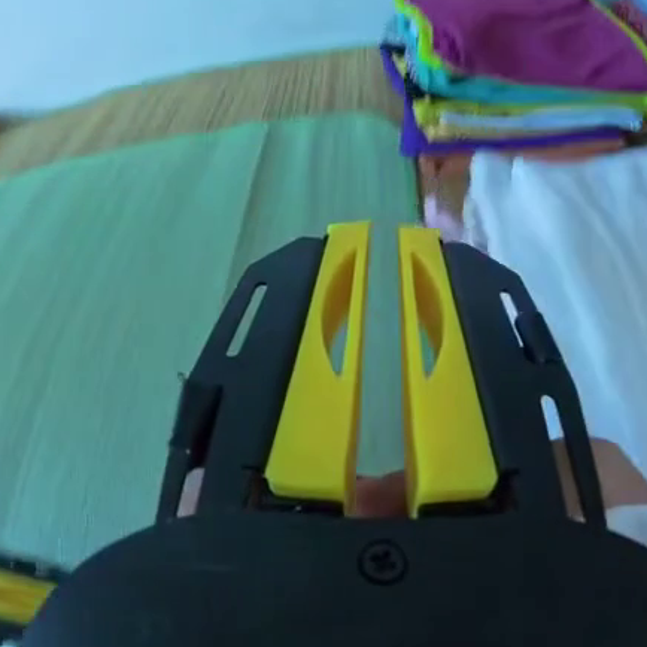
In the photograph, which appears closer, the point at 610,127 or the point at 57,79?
the point at 610,127

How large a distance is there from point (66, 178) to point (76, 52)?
1.331 feet

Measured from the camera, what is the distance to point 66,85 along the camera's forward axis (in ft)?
3.519

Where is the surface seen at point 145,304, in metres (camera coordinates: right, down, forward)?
(-0.321, -0.024, 0.732)

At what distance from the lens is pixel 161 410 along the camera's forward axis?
62.1 centimetres

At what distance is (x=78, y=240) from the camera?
33.70 inches

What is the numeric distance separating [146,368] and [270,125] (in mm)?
613

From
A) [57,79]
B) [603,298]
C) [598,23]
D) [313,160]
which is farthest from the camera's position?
[57,79]

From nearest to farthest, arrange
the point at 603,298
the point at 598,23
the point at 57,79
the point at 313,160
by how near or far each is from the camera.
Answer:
the point at 603,298, the point at 598,23, the point at 313,160, the point at 57,79

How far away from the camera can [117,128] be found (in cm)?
105.9

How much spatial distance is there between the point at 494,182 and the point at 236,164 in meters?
0.646

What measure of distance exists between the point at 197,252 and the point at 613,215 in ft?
2.231

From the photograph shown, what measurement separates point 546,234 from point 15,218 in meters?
1.218

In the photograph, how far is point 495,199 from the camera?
0.374m

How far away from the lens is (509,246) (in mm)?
343

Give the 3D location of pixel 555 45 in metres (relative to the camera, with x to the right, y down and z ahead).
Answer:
(0.362, -0.432, 0.494)

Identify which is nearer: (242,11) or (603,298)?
(603,298)

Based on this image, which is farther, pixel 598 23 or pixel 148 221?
pixel 148 221

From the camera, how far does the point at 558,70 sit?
0.490 metres

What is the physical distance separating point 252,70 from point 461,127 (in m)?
0.788

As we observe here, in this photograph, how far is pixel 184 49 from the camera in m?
0.987

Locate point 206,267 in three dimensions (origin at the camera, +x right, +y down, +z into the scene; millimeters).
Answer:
(-214, -95, 747)

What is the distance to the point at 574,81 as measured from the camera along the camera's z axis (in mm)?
487
